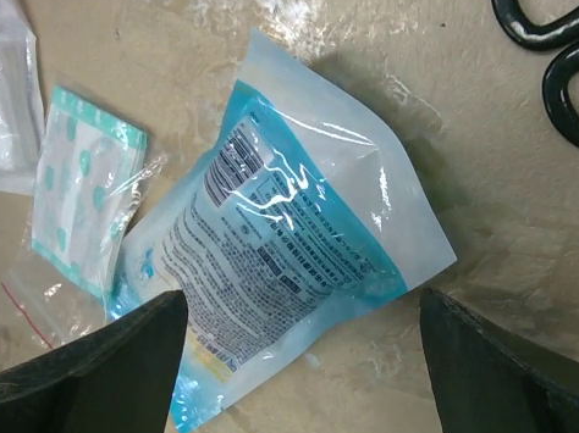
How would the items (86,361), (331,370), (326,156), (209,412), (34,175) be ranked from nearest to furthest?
(86,361)
(326,156)
(331,370)
(209,412)
(34,175)

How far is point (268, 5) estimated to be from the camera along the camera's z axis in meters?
0.174

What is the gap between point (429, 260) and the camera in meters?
0.144

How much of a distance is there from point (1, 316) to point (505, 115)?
0.329 m

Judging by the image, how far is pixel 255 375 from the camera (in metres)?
0.206

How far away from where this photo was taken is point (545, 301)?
5.66 inches

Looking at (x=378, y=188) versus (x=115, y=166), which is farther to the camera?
(x=115, y=166)

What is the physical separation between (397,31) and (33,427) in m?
0.141

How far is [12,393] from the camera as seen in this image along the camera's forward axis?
71 mm

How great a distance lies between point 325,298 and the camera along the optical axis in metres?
0.172

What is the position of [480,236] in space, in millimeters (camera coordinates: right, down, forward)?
(61, 6, 150)

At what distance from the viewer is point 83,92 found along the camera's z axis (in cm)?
23.4

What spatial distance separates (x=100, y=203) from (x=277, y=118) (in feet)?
0.392

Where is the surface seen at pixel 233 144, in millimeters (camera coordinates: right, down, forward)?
(-19, -25, 170)

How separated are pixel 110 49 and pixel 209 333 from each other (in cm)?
13.3

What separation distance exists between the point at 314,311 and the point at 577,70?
0.113 meters

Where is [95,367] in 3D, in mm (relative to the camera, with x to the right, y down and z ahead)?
(-35, 27, 86)

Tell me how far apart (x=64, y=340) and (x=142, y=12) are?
19.4 cm

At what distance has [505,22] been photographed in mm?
133

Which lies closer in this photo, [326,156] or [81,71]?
[326,156]

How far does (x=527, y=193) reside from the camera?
14.1 centimetres

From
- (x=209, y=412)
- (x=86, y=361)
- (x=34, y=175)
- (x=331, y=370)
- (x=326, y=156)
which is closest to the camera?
(x=86, y=361)

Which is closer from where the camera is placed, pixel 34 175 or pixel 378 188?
pixel 378 188
